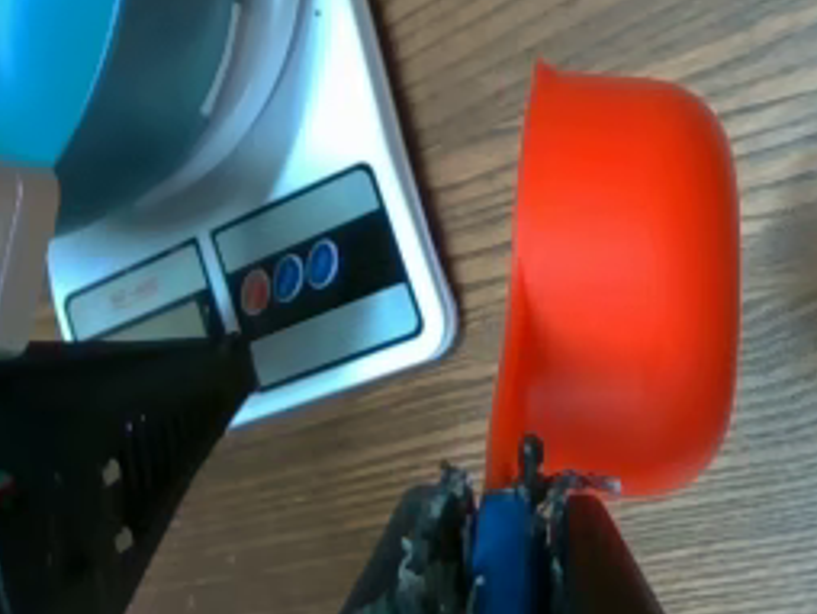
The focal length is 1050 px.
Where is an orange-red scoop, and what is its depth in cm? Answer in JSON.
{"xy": [619, 355], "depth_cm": 12.8}
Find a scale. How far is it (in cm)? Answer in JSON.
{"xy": [275, 249], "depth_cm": 33.4}
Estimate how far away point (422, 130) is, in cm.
33.8
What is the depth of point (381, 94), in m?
0.324
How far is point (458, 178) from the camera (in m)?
0.330
